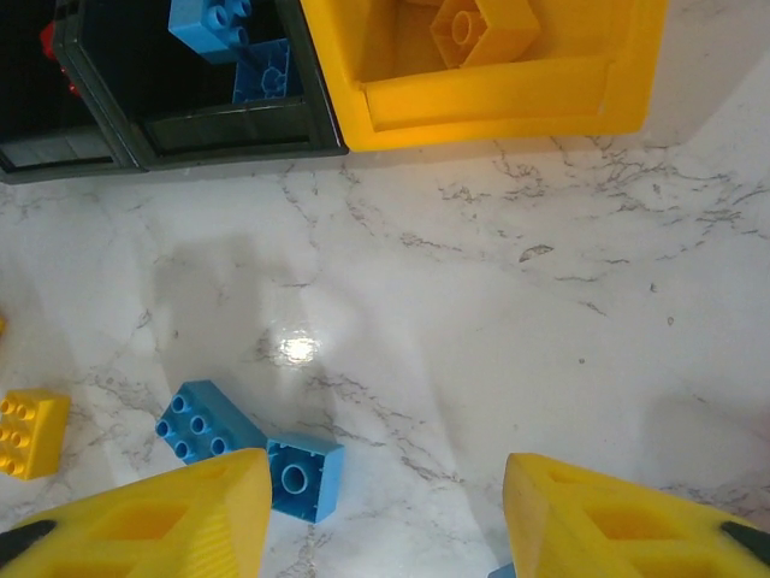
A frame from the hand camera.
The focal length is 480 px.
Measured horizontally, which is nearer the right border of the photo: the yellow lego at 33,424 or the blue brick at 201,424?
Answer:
The blue brick.
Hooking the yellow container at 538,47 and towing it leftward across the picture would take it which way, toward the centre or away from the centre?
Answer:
Toward the centre.
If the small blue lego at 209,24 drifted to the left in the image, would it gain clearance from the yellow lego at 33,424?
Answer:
No.
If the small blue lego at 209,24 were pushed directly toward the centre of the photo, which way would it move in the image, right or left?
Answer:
Right.
